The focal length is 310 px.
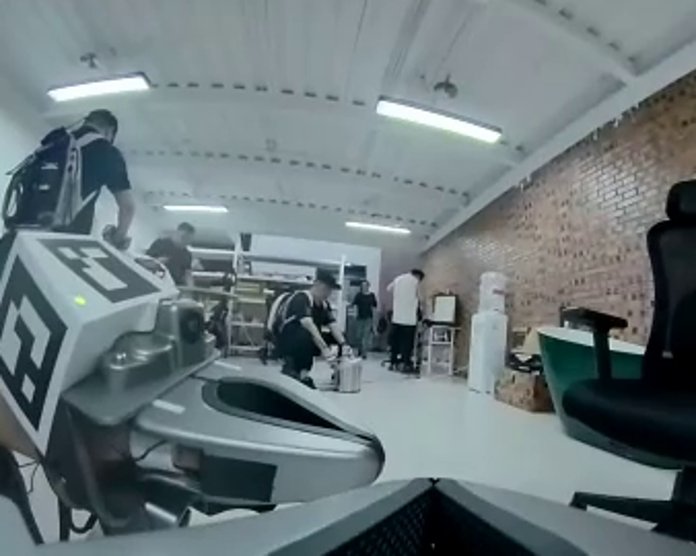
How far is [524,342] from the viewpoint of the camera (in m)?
2.25

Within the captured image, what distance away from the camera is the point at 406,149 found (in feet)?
12.93

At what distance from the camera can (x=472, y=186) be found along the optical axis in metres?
4.49

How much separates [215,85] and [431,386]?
13.162ft

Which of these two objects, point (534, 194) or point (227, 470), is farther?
point (534, 194)

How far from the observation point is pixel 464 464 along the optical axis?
109.4 centimetres

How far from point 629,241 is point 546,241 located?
0.99 meters

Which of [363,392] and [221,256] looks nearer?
[363,392]

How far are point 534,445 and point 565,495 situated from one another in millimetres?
576

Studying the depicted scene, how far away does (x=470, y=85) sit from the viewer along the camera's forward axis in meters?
2.65

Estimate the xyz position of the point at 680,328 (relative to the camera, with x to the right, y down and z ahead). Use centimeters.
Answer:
(91.4, 10.2, 54.4)

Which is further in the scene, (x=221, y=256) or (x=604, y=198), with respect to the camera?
(x=221, y=256)

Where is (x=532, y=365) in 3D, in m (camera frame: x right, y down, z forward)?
(1.418, 0.661, 2.056)

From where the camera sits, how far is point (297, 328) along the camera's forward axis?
2.94 metres

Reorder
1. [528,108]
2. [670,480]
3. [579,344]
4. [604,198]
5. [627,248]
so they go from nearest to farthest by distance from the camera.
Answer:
[670,480] < [579,344] < [627,248] < [604,198] < [528,108]

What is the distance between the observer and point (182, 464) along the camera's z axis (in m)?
0.11

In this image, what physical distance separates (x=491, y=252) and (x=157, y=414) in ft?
13.40

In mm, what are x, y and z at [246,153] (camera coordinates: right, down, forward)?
(-1506, -1798, 4589)

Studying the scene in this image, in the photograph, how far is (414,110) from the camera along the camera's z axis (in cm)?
259.5

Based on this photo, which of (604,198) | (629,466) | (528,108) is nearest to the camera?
(629,466)

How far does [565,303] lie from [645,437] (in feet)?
7.80

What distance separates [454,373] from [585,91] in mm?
3871

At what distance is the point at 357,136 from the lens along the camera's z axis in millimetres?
3885
